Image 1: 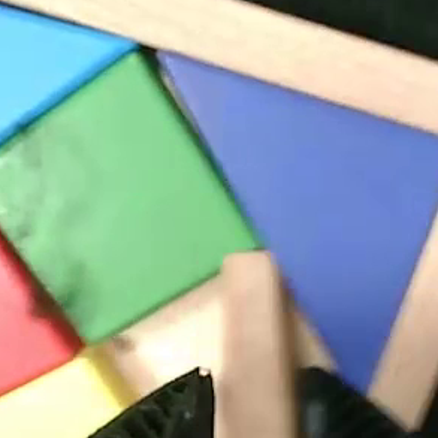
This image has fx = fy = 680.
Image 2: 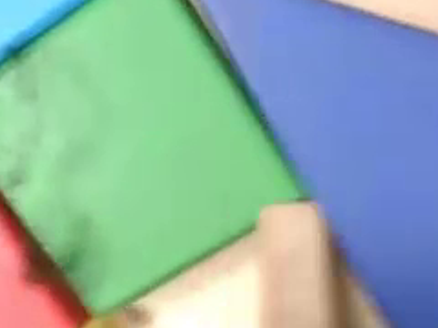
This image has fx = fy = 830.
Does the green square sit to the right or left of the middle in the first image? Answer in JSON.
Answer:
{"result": "left"}
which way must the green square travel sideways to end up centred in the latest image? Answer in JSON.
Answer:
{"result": "right"}
